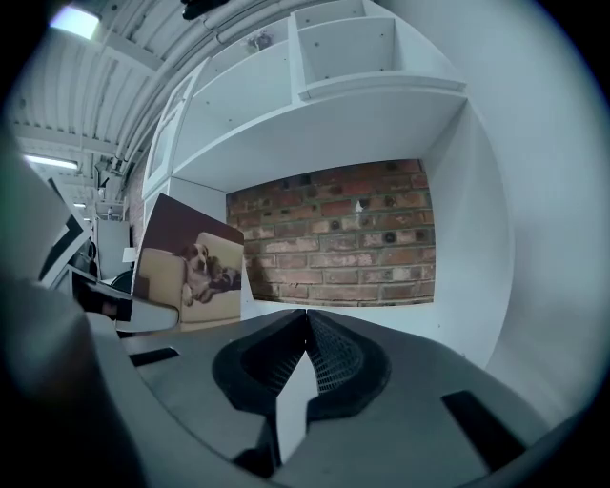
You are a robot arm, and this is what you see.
Measured from the camera, is the spot at pixel column 314, row 126 farther than the spot at pixel column 283, row 239?
nope

Tell me the distance from the viewpoint to the spot at pixel column 356, row 132. Give it in mm.
248 mm

Depth ordering question: the spot at pixel column 416, row 132 in front of the spot at pixel column 222, row 197 relative to the camera?
yep

How much extra distance from the camera does the spot at pixel column 421, row 153 have compared with the spot at pixel column 407, row 121 (mm)?
102 mm

Say how far the spot at pixel column 407, row 121 is from the spot at pixel column 314, row 126. Give it in mm.
187 mm

Compute the norm of the vector from the spot at pixel column 421, row 153 to the spot at pixel column 356, row 132. Give it in mm.
224 mm

